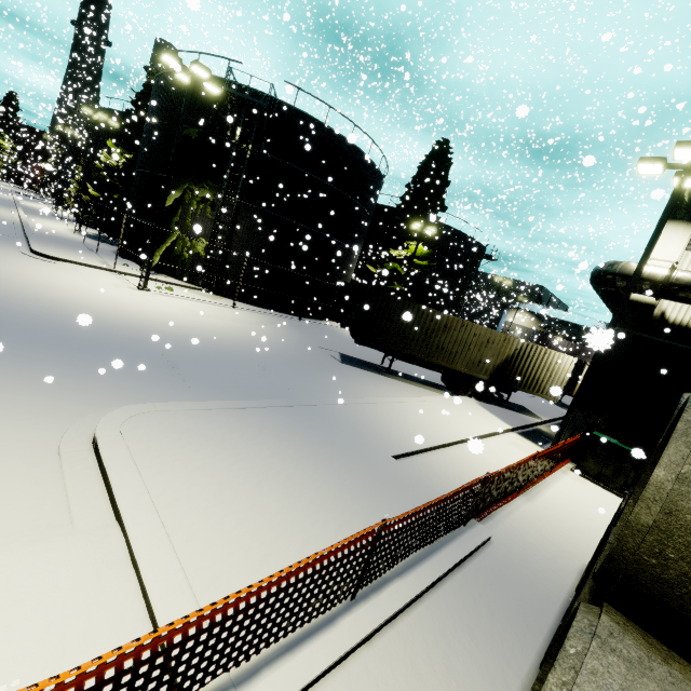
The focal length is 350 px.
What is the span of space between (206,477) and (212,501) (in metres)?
0.52

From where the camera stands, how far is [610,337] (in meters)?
2.35

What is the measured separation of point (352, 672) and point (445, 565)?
218cm

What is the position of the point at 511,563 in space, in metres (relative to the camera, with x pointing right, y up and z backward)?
(2.83, -3.71, -5.89)

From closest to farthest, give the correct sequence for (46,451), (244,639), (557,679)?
(557,679)
(244,639)
(46,451)

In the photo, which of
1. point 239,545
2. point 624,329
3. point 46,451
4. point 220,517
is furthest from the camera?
point 624,329

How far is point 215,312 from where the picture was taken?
17328 mm

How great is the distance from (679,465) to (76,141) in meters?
70.4

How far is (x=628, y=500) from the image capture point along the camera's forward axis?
380 cm

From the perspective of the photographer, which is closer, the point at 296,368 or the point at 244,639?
the point at 244,639

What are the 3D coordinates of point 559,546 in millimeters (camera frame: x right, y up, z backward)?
(4269, -4011, -6883)

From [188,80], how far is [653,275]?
64.3 feet

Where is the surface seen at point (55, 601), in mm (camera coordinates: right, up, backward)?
(-2638, -2334, -3145)

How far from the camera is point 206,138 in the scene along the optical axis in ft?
67.9

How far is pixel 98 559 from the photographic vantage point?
3625 mm

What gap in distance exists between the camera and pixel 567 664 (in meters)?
2.19

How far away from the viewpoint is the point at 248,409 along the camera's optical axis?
784cm

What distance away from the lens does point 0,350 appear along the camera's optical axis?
12.9ft

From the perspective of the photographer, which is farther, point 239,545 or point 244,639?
point 239,545

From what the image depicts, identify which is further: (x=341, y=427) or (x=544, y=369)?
(x=544, y=369)

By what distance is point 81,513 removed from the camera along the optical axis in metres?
4.14

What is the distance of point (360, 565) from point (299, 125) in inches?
927

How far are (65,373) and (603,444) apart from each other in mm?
15037
